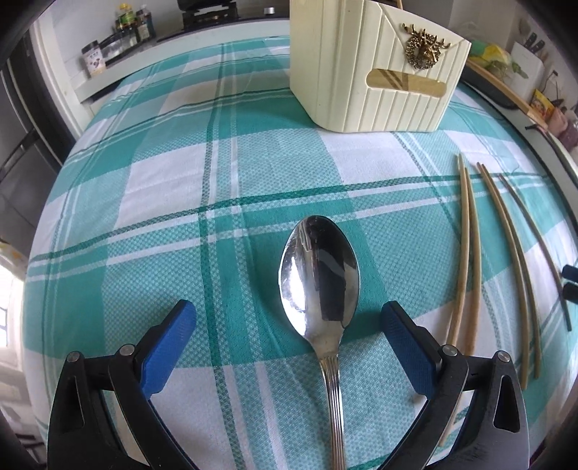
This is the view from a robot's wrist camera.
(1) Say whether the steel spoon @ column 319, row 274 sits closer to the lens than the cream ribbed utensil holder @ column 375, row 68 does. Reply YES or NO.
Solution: YES
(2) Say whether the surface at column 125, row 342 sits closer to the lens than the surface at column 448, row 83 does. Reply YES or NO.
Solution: YES
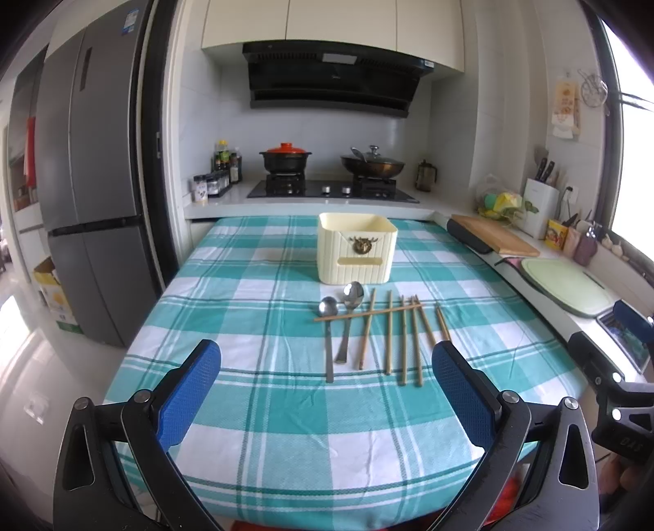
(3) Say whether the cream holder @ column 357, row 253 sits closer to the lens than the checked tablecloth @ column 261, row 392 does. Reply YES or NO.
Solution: NO
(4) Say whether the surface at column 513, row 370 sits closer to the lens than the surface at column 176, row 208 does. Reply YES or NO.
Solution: YES
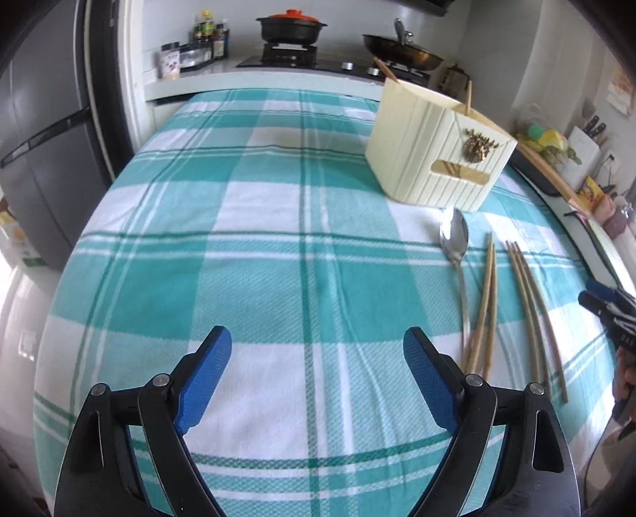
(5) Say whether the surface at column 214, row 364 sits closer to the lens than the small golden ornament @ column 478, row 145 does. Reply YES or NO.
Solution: YES
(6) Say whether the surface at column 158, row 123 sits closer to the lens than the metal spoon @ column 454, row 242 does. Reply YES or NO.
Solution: NO
